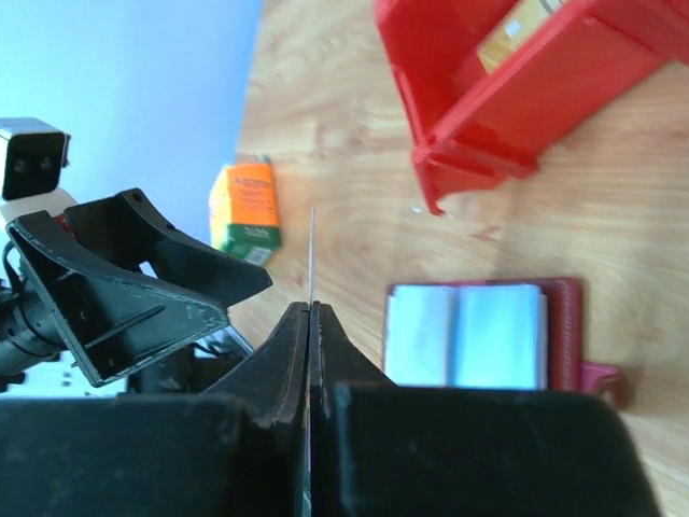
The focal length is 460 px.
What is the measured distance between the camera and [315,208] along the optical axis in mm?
508

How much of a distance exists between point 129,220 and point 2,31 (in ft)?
1.922

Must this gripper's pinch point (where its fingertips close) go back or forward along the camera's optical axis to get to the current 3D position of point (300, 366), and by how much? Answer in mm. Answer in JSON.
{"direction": "back", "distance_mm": 59}

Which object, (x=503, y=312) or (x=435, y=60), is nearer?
(x=503, y=312)

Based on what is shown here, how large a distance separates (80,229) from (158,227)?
49 mm

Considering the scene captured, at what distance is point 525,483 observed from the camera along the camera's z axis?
31 mm

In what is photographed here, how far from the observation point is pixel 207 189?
81.7cm

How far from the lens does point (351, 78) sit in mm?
479

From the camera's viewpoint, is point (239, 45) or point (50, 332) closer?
point (50, 332)

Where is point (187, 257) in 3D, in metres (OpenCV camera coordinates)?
(-0.103, 0.000, 0.296)

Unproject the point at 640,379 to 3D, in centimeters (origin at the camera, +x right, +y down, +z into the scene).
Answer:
(13.1, 5.4, 21.5)

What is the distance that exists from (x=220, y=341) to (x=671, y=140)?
58.5cm

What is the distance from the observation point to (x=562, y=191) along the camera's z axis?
260mm

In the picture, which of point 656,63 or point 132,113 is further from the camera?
point 132,113

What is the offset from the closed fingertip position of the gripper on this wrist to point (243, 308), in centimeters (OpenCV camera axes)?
(-12.9, 5.5, 51.4)

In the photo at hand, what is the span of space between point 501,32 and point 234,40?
0.625 metres

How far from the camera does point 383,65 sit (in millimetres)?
428

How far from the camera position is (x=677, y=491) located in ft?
0.651

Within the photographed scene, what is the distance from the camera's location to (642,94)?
0.756 feet

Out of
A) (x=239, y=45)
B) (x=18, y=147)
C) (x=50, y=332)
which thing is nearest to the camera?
(x=18, y=147)

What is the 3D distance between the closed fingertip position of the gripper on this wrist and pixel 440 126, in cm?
13.4

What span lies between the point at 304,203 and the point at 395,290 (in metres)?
0.215

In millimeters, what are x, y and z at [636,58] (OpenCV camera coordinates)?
(127, -87, 210)

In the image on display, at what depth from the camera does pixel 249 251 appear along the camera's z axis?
1.866ft

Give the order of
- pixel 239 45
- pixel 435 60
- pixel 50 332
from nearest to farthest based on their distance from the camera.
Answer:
1. pixel 50 332
2. pixel 435 60
3. pixel 239 45

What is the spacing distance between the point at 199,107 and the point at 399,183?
0.541 meters

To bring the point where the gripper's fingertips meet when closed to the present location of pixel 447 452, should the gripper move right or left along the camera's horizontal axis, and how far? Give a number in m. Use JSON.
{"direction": "right", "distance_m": 0.025}
